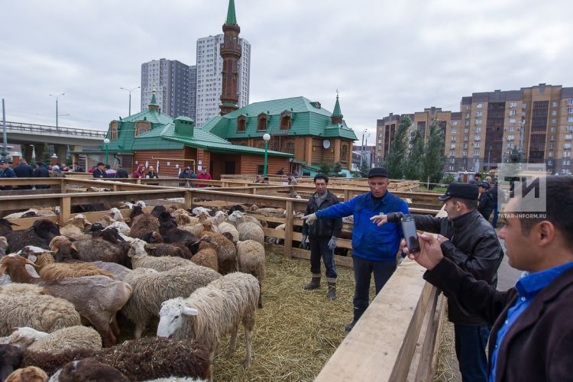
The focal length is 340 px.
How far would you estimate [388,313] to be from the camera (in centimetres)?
168

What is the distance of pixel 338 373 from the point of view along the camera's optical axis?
117 cm

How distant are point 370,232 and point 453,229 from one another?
120 cm

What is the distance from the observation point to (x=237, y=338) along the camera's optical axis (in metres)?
4.05

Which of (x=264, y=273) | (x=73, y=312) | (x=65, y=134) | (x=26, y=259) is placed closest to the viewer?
(x=73, y=312)

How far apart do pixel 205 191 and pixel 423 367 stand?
649 centimetres

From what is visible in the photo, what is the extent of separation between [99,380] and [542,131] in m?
99.5

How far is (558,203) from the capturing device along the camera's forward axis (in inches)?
44.9

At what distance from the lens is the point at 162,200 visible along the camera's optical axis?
10500 mm

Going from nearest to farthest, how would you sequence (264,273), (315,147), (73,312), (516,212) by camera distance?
(516,212), (73,312), (264,273), (315,147)

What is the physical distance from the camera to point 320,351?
12.5 feet

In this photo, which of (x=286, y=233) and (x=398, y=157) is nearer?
(x=286, y=233)

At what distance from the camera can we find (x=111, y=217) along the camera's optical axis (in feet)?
23.5

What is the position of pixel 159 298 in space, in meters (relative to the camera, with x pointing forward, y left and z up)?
(3.62, 1.35, -1.14)

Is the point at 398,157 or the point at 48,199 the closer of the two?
the point at 48,199

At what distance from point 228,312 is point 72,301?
1509mm

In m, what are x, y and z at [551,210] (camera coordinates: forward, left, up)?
(1.15, -0.89, -0.07)

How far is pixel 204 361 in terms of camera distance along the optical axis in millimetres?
2393

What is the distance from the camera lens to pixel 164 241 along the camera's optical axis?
5.88 m

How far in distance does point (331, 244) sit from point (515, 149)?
41.2 meters

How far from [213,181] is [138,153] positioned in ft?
68.9

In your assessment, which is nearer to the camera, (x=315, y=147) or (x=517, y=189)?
(x=517, y=189)

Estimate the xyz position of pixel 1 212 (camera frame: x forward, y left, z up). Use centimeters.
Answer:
(801, 667, -51)
